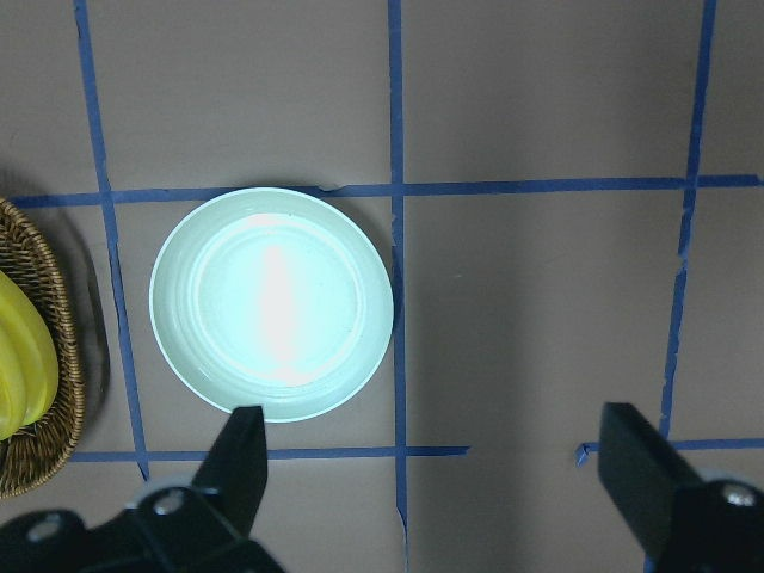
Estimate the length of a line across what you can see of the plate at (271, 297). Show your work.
Actual size ≈ 19.7 cm
Edges: (152, 276), (391, 331)
Apparent size = √((391 - 152)² + (331 - 276)²) = 245 px
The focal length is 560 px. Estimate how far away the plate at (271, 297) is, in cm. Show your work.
Depth = focal length · actual size / apparent size = 560 · 19.7 / 245 = 45.0 cm
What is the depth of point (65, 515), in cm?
9.8
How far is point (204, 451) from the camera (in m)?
0.510
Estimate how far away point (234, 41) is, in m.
0.428
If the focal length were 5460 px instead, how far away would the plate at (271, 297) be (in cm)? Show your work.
Depth = focal length · actual size / apparent size = 5460 · 19.7 / 245 = 439.0 cm
